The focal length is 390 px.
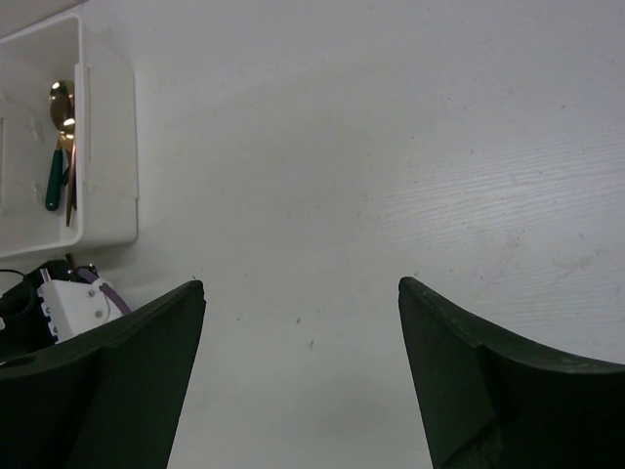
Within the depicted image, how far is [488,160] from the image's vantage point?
14.29 inches

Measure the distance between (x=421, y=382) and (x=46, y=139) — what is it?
0.582 meters

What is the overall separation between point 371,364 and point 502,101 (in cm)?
28.3

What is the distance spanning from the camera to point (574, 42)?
1.156 feet

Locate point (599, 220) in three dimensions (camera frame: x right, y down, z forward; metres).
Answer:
(0.246, -0.015, 0.329)

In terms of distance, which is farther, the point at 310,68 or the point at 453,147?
the point at 310,68

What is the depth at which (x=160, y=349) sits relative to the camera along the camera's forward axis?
0.106 m

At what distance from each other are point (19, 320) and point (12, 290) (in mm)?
46

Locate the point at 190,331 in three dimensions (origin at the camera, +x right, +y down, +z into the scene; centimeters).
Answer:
(-4.2, 3.2, 13.2)

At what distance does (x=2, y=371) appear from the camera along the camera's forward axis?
6.8 centimetres

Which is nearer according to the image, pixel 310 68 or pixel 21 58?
pixel 310 68

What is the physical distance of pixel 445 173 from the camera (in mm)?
373

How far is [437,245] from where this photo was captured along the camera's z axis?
0.368m

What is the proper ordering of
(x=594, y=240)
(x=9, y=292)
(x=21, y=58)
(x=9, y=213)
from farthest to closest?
(x=21, y=58) → (x=9, y=213) → (x=9, y=292) → (x=594, y=240)

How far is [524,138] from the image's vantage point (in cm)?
35.5

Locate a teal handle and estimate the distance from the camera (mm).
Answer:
(54, 181), 495 mm

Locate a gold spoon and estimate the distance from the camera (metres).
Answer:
[61, 103], 0.505 metres

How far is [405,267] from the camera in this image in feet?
1.228
